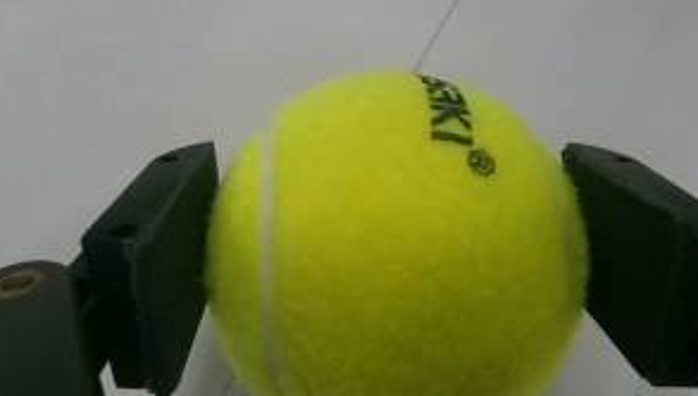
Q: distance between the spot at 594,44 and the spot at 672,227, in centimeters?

9.1

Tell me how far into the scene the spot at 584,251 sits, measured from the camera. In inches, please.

3.7

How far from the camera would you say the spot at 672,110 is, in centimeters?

14.7

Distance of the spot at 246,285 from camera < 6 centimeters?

no

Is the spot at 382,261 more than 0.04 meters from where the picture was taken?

yes

